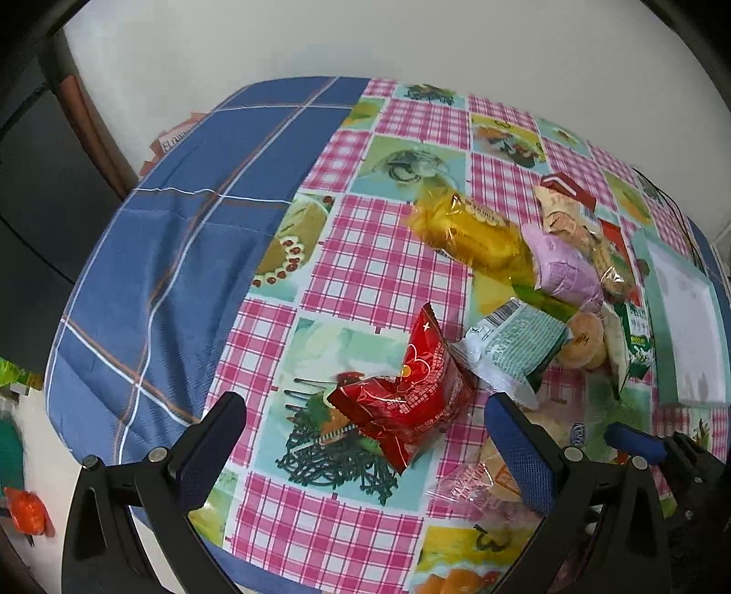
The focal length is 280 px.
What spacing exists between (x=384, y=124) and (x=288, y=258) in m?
0.236

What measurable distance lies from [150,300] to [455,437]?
284mm

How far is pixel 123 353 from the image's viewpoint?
0.634ft

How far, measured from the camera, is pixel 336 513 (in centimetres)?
14.9

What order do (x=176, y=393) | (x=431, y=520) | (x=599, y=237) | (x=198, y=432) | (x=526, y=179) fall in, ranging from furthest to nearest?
(x=526, y=179) → (x=599, y=237) → (x=176, y=393) → (x=431, y=520) → (x=198, y=432)

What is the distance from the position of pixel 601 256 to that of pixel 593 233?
4.2cm

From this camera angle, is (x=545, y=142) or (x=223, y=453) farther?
(x=545, y=142)

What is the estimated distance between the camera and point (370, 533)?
5.60 inches

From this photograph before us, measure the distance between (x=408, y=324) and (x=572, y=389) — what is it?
14.9 centimetres

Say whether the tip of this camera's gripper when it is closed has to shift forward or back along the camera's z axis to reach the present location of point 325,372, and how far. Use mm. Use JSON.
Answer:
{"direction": "forward", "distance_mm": 59}

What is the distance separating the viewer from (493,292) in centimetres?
21.3

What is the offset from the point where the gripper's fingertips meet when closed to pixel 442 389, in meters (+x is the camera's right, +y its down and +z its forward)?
(0.039, 0.003, 0.004)

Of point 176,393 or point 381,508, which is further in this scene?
point 176,393

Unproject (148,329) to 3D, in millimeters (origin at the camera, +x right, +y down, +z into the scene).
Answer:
(-197, 14, 201)

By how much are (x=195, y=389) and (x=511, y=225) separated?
276 mm

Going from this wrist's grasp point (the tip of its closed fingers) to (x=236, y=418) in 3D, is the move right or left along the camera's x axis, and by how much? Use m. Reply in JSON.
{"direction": "left", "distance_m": 0.048}

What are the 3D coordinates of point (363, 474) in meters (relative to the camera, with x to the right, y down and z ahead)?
(0.000, 0.103, 0.161)

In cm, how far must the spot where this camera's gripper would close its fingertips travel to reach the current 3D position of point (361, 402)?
1.5

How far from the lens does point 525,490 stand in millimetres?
66

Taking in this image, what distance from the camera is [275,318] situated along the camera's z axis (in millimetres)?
206

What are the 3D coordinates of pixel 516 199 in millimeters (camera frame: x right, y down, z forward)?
(167, -126, 259)

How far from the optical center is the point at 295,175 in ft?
0.889

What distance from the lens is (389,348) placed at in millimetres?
195

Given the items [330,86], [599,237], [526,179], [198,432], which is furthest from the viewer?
[330,86]

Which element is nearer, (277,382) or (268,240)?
(277,382)

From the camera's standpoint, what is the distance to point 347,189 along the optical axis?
25.8 centimetres

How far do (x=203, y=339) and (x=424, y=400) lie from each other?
0.173m
